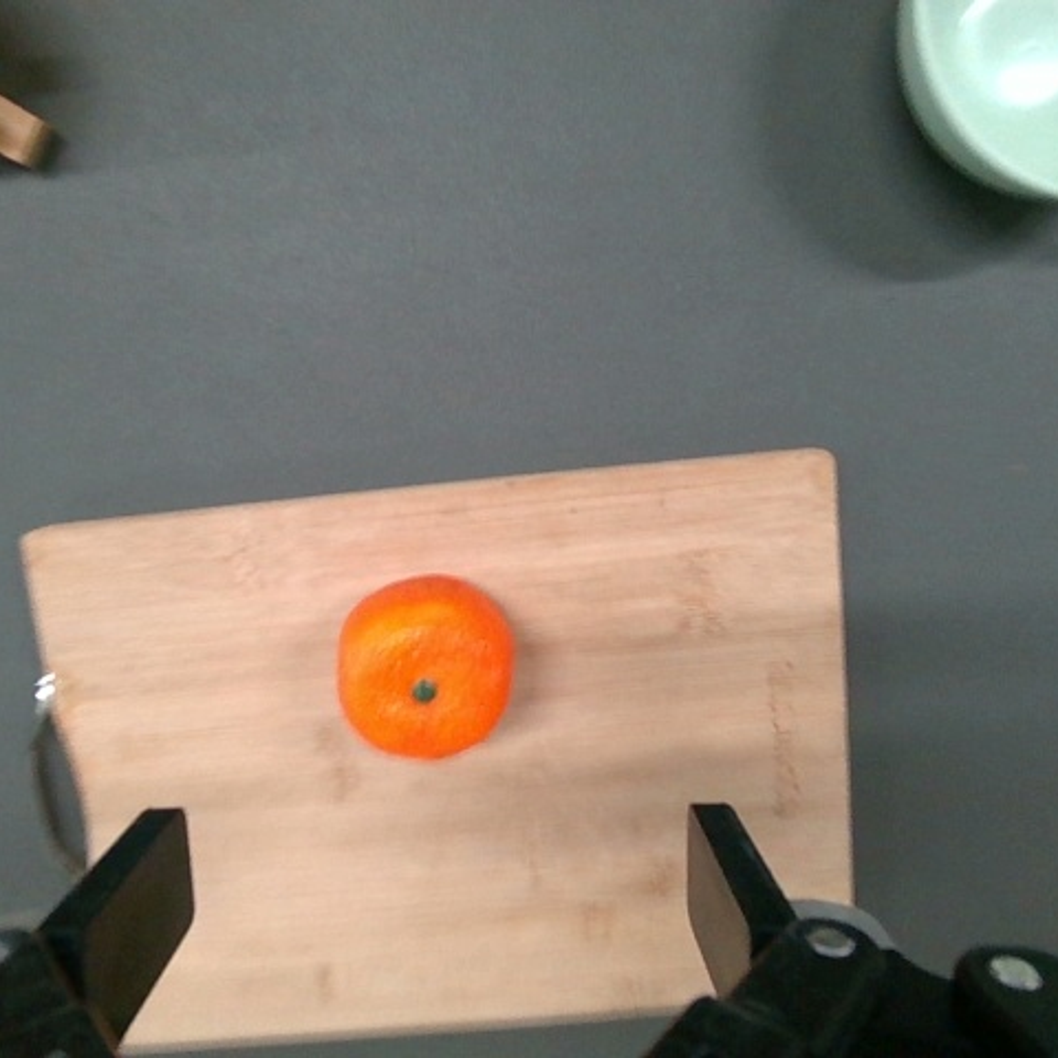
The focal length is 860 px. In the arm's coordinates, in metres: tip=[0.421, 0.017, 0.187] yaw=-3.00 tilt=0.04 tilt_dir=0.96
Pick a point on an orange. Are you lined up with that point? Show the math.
Orange: at (428, 640)
Spot straight below the gripper: (478, 668)
Gap right in the image: about -0.017 m
Gap up in the image: about 0.010 m
Image right, in the arm's axes = (cos(yaw), sin(yaw)) = (cos(-3.00), sin(-3.00)) = (-0.990, -0.141)
Image up, in the arm's axes = (-sin(yaw), cos(yaw)) = (0.141, -0.990)
Move = gap right * image right + gap up * image up = -0.017 * (-0.990, -0.141) + 0.010 * (0.141, -0.990) = (0.018, -0.008) m
New position = tip + move = (0.421, 0.017) + (0.018, -0.008) = (0.439, 0.009) m
Length of the move = sqrt(0.018^2 + (-0.008)^2) = 0.01970 m
Lined up (within 0.02 m)? 0.01970 < 0.02, so yes
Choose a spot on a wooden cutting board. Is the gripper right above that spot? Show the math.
Wooden cutting board: at (497, 882)
Spot straight below the gripper: (478, 668)
Gap right in the image: about 0.002 m
Gap up in the image: about -0.111 m
Image right, in the arm's axes = (cos(yaw), sin(yaw)) = (cos(-3.00), sin(-3.00)) = (-0.990, -0.141)
Image up, in the arm's axes = (-sin(yaw), cos(yaw)) = (0.141, -0.990)
Move = gap right * image right + gap up * image up = 0.002 * (-0.990, -0.141) + (-0.111) * (0.141, -0.990) = (-0.018, 0.110) m
New position = tip + move = (0.421, 0.017) + (-0.018, 0.110) = (0.403, 0.127) m
Length of the move = sqrt((-0.018)^2 + 0.110^2) = 0.111 m
Lined up (within 0.02 m)? 0.111 >= 0.02, so no
